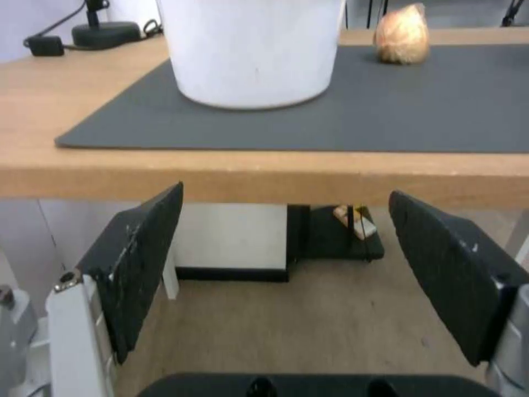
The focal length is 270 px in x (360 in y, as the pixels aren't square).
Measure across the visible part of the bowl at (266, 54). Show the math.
Physical size ≈ 18.2 cm
Edge pixels: (169, 54), (335, 54)
Size in the image = 335 − 169 = 166 px
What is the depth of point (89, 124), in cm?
26.8
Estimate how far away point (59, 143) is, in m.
0.238
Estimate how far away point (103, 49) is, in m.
0.572
